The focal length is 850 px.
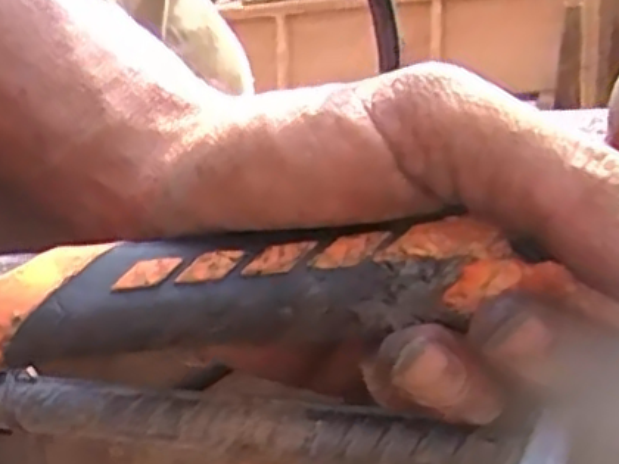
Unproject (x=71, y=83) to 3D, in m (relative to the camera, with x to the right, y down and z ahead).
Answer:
(-0.062, -0.039, 0.220)

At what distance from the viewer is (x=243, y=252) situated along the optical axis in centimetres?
19.1

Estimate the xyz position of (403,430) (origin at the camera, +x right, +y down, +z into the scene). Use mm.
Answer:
(21, 47, 206)

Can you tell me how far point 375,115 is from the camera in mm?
181

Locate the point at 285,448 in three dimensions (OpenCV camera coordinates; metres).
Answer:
(-0.006, 0.054, 0.211)

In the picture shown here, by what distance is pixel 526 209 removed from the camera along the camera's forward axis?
17.1 cm

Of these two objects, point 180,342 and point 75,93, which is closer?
point 180,342

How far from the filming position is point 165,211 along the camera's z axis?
0.645ft

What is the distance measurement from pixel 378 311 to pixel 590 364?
0.133ft

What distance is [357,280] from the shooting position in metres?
0.186

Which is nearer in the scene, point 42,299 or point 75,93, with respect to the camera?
point 42,299

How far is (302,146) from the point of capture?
0.596 ft

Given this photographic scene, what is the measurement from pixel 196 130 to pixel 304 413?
0.075 m

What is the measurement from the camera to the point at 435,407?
0.603ft

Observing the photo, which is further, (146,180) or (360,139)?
(146,180)

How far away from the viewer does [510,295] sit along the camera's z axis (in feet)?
0.589

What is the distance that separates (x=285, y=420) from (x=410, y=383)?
4.6 centimetres

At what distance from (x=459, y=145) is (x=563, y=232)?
0.082 feet

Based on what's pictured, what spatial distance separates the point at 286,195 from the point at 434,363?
4.5cm

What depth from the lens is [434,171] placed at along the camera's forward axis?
178mm

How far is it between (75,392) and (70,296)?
51 mm
